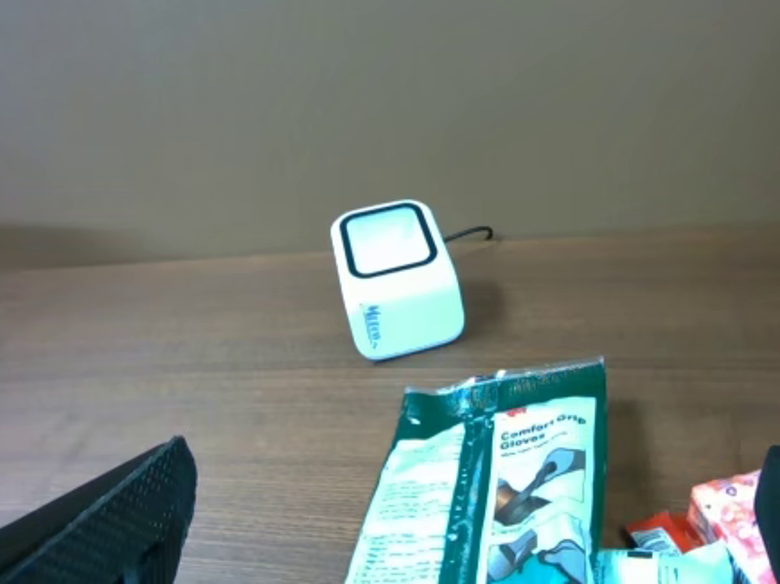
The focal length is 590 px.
For the TCP to aim directly at the packet at 484,514, the required in-plane correction is 0.3 centimeters to the right and 16.1 centimeters down.
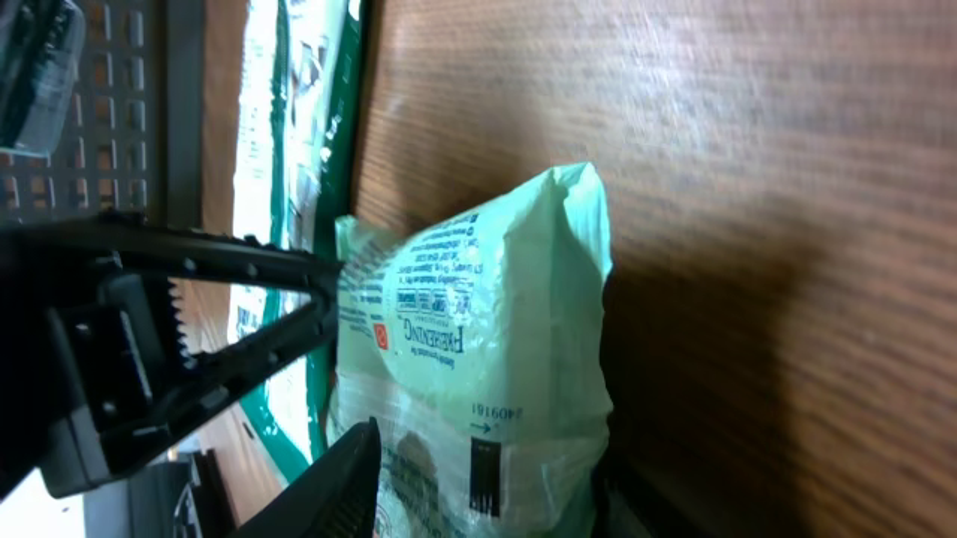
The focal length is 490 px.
For the TCP to aim directly at the pale green wipes packet at 470,299, the required in-plane correction is 0.0 centimeters to the left and 3.4 centimeters up.
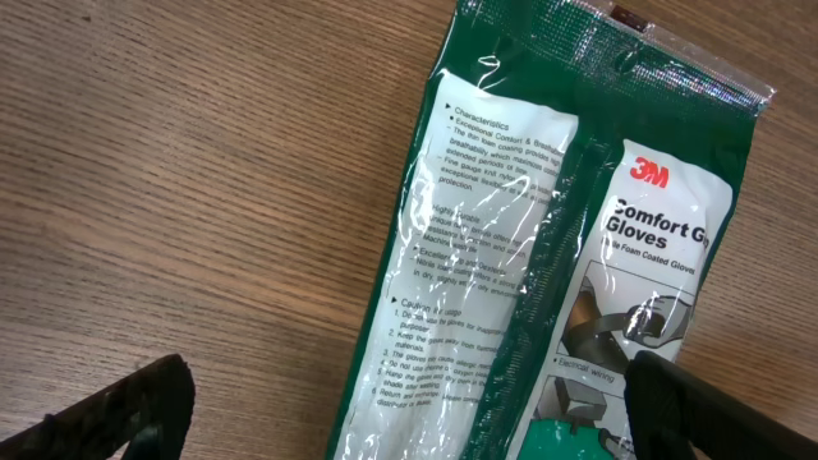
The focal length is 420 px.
For the TCP to aim directly at the green packet at 580,147, the required in-plane correction is 6.3 centimeters to the right and 3.3 centimeters up.
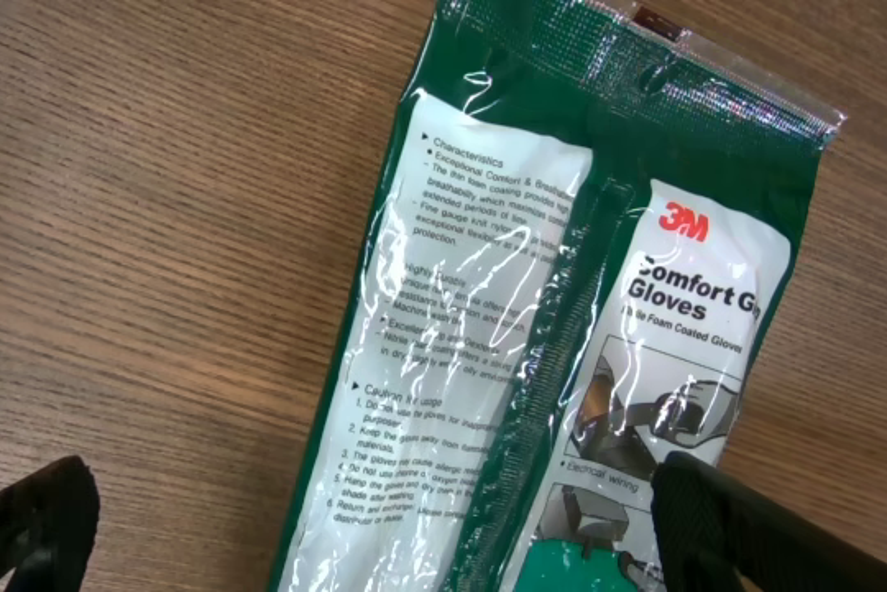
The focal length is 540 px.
For the TCP to aim directly at the green packet at 595,191, the required in-plane correction is 6.3 centimeters to the right and 3.3 centimeters up.
